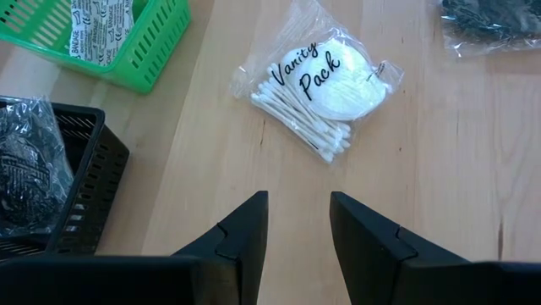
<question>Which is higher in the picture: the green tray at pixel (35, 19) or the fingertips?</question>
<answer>The green tray at pixel (35, 19)</answer>
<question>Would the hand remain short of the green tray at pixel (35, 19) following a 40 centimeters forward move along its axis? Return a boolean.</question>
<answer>False</answer>
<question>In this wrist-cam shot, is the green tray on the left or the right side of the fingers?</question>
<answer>Left</answer>
